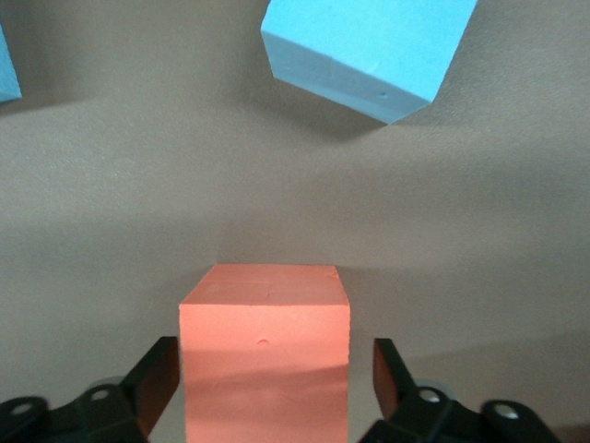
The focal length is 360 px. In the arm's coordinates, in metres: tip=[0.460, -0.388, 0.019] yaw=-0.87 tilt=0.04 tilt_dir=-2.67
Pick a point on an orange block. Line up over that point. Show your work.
Orange block: pixel (265, 328)
Going straight down, the gripper lands at: (275, 360)
Gap right in the picture ≈ 0.000 m
Gap up in the picture ≈ 0.029 m
Picture right, in the arm's axes = (cos(yaw), sin(yaw)) = (cos(-0.87), sin(-0.87)) = (0.645, -0.764)
Picture up, in the arm's axes = (-sin(yaw), cos(yaw)) = (0.764, 0.645)
Move = gap right · picture right + gap up · picture up = 0.000 · (0.645, -0.764) + 0.029 · (0.764, 0.645) = (0.022, 0.019) m
New position = tip + move = (0.460, -0.388) + (0.022, 0.019) = (0.482, -0.369) m
Length of the move = √(0.022² + 0.019²) = 0.029 m
Lined up to begin with (within 0.02 m)? 0.029 ≥ 0.02, so no
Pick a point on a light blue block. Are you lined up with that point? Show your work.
Light blue block: pixel (375, 55)
Going straight down, the gripper lands at: (275, 360)
Gap right in the picture ≈ 0.038 m
Gap up in the picture ≈ 0.121 m
Picture right, in the arm's axes = (cos(yaw), sin(yaw)) = (cos(-0.87), sin(-0.87)) = (0.645, -0.764)
Picture up, in the arm's axes = (-sin(yaw), cos(yaw)) = (0.764, 0.645)
Move = gap right · picture right + gap up · picture up = 0.038 · (0.645, -0.764) + 0.121 · (0.764, 0.645) = (0.117, 0.049) m
New position = tip + move = (0.460, -0.388) + (0.117, 0.049) = (0.577, -0.339) m
Length of the move = √(0.117² + 0.049²) = 0.127 m
Lined up (within 0.02 m)? 0.127 ≥ 0.02, so no
